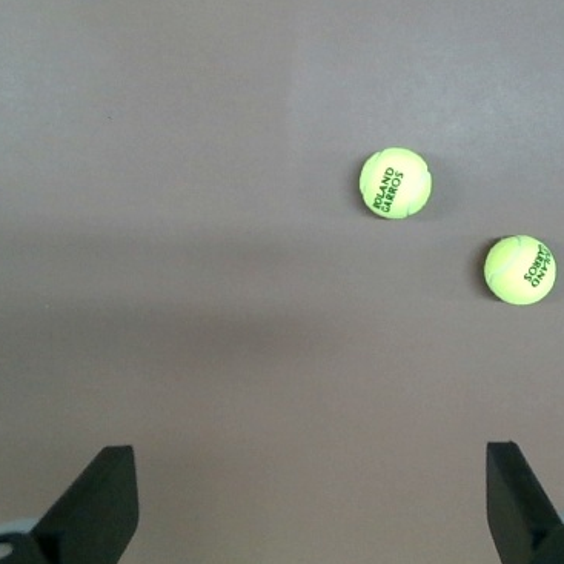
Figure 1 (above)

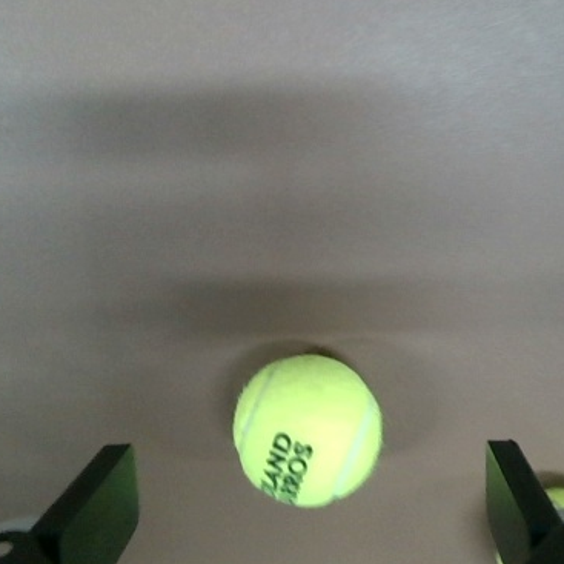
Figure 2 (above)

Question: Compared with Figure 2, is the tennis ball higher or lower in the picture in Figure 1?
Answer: Higher

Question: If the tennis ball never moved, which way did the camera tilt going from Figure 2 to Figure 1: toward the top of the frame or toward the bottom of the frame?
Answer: Toward the bottom of the frame

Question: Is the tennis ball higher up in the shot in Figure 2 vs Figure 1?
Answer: No

